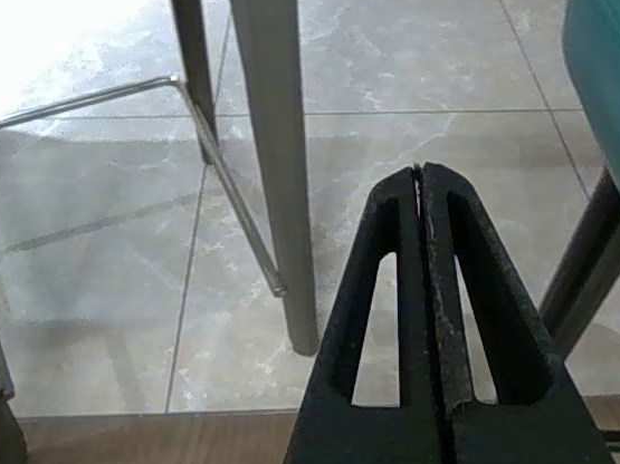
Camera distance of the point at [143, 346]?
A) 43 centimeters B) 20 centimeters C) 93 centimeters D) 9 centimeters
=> C) 93 centimeters
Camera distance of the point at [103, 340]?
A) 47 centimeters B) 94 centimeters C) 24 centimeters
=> B) 94 centimeters
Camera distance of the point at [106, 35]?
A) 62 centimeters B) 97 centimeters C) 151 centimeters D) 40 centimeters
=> C) 151 centimeters
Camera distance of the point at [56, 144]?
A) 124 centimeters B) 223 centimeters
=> A) 124 centimeters
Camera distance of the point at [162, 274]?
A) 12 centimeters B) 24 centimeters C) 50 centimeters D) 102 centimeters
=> D) 102 centimeters
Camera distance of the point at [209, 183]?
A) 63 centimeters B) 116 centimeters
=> B) 116 centimeters
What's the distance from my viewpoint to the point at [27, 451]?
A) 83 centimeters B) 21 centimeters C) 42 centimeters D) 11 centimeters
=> A) 83 centimeters
